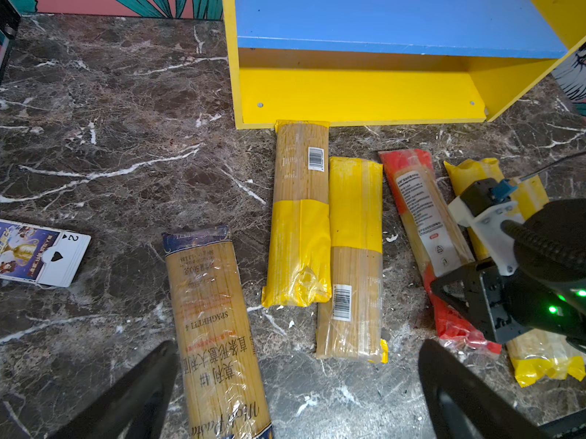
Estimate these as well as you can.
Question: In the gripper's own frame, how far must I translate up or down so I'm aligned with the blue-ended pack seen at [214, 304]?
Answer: Down 121mm.

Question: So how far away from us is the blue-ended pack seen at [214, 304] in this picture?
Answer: 274mm.

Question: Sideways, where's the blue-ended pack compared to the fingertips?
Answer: Left 91mm.

